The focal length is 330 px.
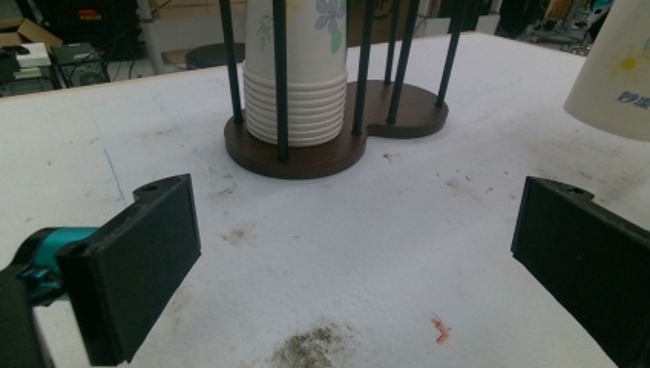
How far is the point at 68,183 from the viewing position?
205mm

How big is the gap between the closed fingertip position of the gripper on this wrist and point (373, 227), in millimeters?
76

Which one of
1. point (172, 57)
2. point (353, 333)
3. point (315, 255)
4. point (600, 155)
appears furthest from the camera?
point (172, 57)

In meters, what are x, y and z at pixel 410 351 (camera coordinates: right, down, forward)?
(0.033, 0.066, 0.130)

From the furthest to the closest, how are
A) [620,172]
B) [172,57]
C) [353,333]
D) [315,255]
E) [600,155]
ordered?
[172,57] → [600,155] → [620,172] → [315,255] → [353,333]

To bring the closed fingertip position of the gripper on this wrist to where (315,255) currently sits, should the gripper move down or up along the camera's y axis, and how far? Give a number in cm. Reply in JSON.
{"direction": "down", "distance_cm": 2.8}

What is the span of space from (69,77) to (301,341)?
5.178 feet

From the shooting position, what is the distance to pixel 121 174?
0.215 m

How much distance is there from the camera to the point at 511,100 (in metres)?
0.358

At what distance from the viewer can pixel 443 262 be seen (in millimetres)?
168

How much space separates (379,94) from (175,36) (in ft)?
5.341

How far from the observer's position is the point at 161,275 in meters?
0.072

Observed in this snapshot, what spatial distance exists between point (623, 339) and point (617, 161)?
0.870ft

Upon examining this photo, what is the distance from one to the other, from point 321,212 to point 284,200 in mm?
25

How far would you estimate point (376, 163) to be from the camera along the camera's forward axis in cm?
24.0

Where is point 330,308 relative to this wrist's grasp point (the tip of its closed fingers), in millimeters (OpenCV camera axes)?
(-7, 46, 30)

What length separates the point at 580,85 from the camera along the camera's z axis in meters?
0.201

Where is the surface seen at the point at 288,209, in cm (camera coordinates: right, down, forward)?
(-2.1, 1.5, 19.5)

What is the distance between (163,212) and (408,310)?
0.369 ft

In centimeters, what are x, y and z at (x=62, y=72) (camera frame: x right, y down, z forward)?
(-100.6, -42.5, 126.1)

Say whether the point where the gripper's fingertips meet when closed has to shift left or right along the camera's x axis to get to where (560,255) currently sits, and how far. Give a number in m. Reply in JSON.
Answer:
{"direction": "right", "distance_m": 0.048}

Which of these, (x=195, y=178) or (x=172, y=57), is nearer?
(x=195, y=178)

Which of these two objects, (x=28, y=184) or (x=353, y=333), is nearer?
(x=353, y=333)

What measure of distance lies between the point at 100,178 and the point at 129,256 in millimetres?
184

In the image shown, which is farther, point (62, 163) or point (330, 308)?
point (62, 163)

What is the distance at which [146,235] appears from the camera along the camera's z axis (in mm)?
67

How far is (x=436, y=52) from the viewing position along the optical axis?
499 mm
